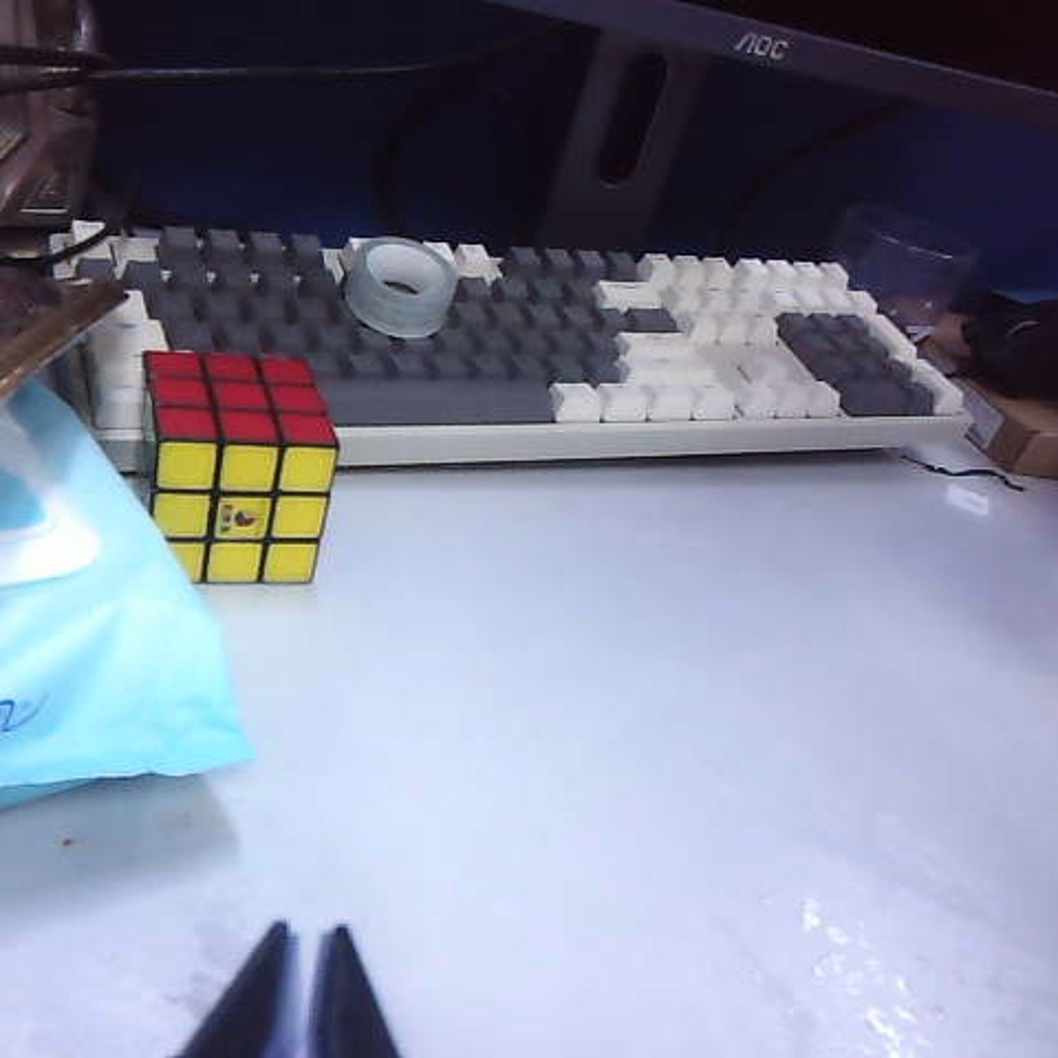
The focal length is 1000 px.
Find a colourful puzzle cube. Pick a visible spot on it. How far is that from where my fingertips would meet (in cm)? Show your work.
Where the fingertips would meet: at (308, 932), depth ≈ 9.5 cm
Colourful puzzle cube: at (243, 446), depth ≈ 29.5 cm
Ahead = object depth − fingertip depth = 29.5 − 9.5 = 20.0 cm
Right of the fingertips ≈ -3.9 cm
Down from the fingertips ≈ -6.3 cm
Straight-line distance = √(ahead² + right² + down²) = √(20.0² + (-3.9)² + (-6.3)²) = 21.3 cm
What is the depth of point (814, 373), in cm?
49.3
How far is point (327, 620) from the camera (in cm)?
33.2
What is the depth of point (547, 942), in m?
0.253
